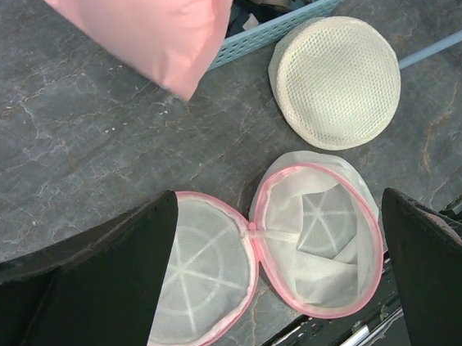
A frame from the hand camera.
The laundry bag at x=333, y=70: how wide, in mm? About 158 millimetres across.
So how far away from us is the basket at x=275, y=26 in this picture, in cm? Roughly 42.5 centimetres from the viewpoint.
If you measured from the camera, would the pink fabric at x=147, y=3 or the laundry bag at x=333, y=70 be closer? The pink fabric, it seems.
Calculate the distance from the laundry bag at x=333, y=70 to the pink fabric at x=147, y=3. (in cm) 22.7 centimetres or so.
